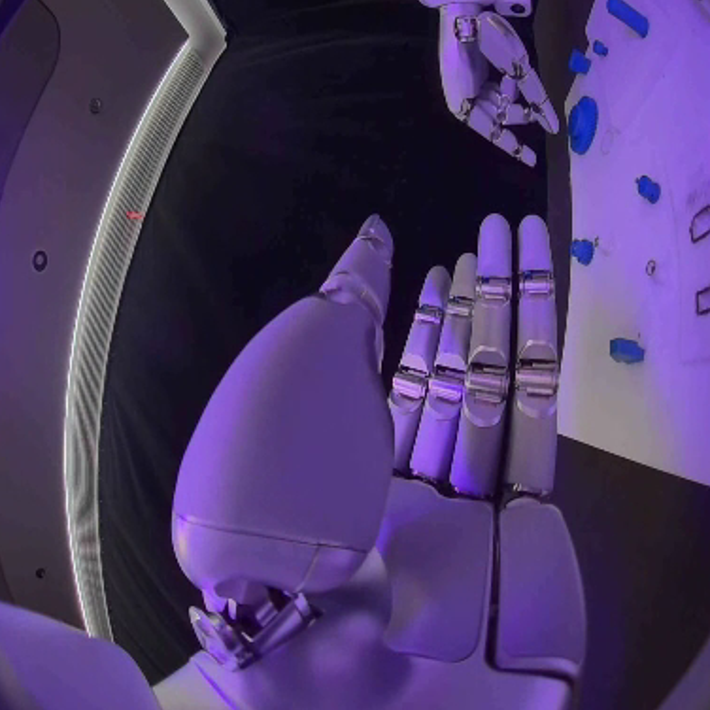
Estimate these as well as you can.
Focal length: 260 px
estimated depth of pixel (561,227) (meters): 0.237
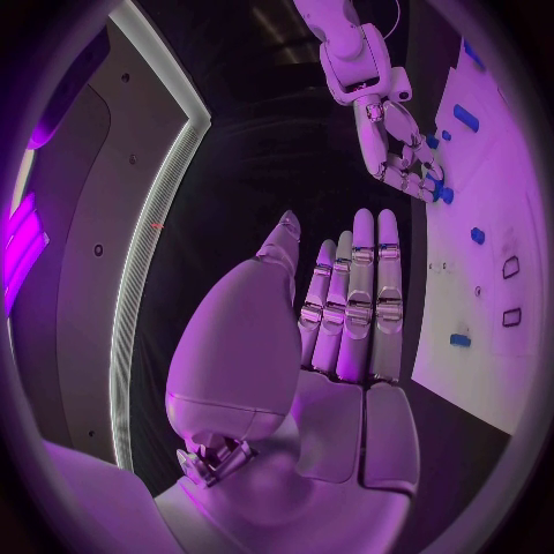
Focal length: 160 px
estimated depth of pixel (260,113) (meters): 1.011
